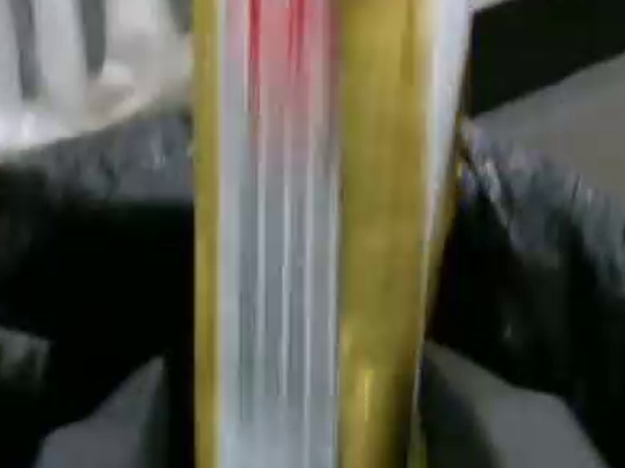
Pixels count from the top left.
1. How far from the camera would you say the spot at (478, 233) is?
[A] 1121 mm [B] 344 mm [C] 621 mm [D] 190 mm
[D]
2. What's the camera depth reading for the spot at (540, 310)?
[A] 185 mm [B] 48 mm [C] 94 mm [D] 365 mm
[A]
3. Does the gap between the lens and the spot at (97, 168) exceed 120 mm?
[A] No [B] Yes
[B]
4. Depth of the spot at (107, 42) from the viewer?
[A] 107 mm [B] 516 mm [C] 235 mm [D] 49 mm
[B]
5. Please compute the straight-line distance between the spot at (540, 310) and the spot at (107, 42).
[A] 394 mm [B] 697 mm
[A]
